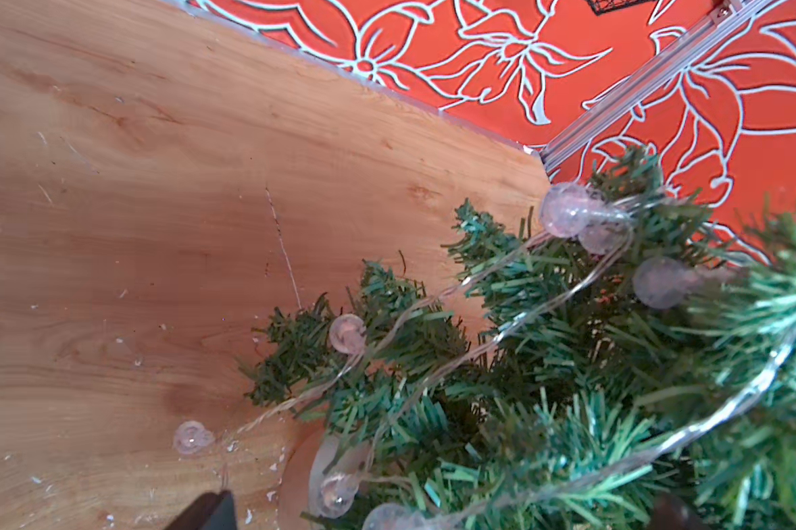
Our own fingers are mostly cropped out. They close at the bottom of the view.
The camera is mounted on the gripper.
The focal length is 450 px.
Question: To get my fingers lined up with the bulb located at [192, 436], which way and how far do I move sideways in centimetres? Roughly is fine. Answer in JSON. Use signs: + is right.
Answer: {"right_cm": -17}

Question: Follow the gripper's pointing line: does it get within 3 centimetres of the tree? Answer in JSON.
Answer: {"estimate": false}

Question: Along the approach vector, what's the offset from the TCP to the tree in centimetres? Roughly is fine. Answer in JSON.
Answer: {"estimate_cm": 7}

